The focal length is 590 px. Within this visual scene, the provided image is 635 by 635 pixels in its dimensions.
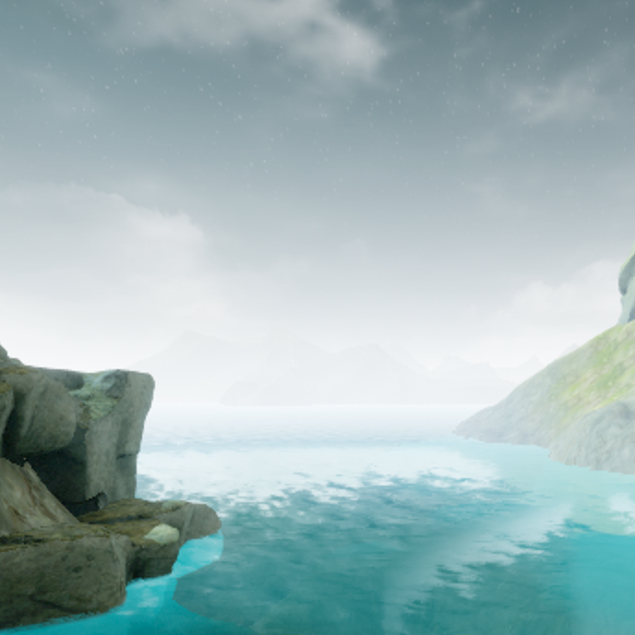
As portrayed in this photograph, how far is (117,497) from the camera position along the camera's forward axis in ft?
68.7

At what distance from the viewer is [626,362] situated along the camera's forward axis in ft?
165

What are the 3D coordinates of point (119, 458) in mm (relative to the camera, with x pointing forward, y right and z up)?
(21633, -6502, -4863)

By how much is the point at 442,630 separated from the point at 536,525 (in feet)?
30.5

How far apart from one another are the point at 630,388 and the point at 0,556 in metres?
44.6

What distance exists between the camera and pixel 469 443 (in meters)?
55.6

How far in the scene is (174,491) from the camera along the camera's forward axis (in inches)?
2581

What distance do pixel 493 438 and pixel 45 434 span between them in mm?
45936

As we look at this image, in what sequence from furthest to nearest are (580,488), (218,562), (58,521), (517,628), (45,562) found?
(218,562) > (580,488) > (517,628) > (58,521) > (45,562)

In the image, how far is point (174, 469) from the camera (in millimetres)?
73761

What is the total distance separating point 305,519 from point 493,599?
29.6m

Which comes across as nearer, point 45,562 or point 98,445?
point 45,562

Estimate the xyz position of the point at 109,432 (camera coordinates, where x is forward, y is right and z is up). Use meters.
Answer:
(20.91, -6.56, -3.84)

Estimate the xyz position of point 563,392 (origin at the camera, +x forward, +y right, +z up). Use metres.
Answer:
(54.91, 24.48, -7.48)

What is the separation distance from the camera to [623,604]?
21.6m

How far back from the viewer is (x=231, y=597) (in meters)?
39.1

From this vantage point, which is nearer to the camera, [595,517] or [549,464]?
[595,517]

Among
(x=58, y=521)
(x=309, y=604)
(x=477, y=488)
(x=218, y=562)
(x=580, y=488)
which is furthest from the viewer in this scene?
(x=477, y=488)

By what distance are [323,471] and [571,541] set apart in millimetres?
36364

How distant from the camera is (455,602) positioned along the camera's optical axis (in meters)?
29.4

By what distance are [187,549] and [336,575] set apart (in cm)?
1527

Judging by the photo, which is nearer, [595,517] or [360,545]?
[595,517]

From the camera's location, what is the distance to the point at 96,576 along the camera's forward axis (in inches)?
518
